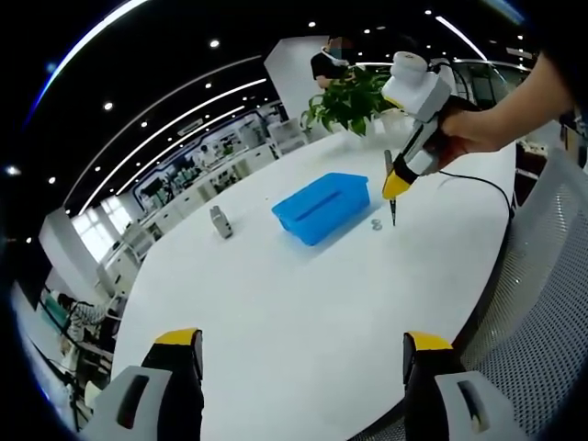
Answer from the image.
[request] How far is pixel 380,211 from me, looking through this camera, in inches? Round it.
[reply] 13
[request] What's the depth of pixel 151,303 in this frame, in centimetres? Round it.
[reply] 39
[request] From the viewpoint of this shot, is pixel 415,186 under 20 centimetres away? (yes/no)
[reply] No.
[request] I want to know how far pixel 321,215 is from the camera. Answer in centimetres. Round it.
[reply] 31
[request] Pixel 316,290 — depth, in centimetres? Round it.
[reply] 25
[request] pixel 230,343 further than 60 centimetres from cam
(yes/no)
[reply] No.
